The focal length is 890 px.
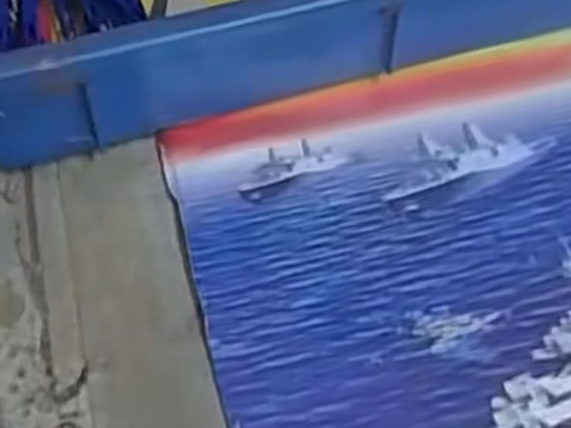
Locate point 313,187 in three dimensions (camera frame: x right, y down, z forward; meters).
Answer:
(0.012, -0.013, 0.418)

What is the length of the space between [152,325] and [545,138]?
20.6cm

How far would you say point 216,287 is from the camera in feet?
1.248

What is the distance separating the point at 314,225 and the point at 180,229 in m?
0.060

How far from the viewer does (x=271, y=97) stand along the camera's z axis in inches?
17.30

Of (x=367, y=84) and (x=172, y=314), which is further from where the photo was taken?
(x=367, y=84)

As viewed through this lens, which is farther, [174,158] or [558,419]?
[174,158]

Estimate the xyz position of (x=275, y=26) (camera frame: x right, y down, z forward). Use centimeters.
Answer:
(-0.4, -8.1, 38.1)

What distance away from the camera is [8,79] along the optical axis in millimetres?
357

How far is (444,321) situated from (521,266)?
0.045 metres

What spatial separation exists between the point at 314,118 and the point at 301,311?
0.349 ft

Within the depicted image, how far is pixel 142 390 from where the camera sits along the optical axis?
35.6 cm

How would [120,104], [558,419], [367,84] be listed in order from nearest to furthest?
[558,419], [120,104], [367,84]

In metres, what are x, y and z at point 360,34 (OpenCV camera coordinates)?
(0.034, -0.083, 0.411)

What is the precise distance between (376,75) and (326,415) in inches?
7.10

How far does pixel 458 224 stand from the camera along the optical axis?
16.03 inches

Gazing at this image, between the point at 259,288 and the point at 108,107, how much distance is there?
0.347ft

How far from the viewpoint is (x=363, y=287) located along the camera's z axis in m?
0.386

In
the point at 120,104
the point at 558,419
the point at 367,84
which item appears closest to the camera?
the point at 558,419

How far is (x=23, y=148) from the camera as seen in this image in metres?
0.408

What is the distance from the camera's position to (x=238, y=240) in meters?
0.396

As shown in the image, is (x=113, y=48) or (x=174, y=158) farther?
(x=174, y=158)

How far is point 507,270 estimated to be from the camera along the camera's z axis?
39.3cm
